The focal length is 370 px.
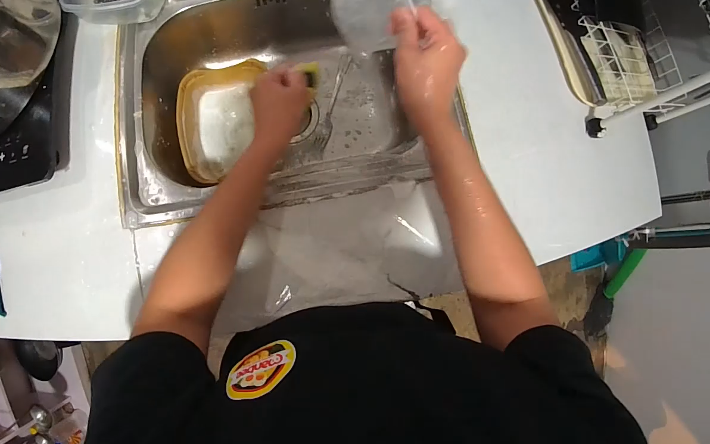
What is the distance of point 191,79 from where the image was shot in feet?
1.716

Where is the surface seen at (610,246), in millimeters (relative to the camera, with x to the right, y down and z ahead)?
(1134, 136, 1326)

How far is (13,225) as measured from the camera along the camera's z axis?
1.229 feet

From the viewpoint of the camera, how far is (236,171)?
36.1 centimetres

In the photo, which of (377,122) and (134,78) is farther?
(377,122)

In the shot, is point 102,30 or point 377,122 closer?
point 102,30

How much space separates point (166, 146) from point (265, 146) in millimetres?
227

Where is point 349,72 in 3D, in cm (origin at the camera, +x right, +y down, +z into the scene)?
(-0.6, -27.1, 63.2)

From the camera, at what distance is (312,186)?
44.4cm

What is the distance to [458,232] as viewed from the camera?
34.1 cm

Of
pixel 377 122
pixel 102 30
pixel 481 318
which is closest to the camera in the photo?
pixel 481 318

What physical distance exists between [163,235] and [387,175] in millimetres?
291

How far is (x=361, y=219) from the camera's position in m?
0.441

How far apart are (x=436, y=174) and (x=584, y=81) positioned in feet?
1.209

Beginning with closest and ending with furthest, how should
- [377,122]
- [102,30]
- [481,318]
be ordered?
[481,318] < [102,30] < [377,122]

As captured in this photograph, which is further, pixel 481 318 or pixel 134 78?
pixel 134 78

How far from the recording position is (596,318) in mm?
1413

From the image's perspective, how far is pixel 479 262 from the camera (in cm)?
33.1

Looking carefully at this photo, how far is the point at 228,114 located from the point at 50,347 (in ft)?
3.921

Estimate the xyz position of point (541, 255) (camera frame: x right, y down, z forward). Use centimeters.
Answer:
(27.0, 5.3, 47.8)

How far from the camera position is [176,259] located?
322 mm

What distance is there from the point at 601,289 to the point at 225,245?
5.743ft

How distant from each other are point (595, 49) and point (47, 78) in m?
0.798
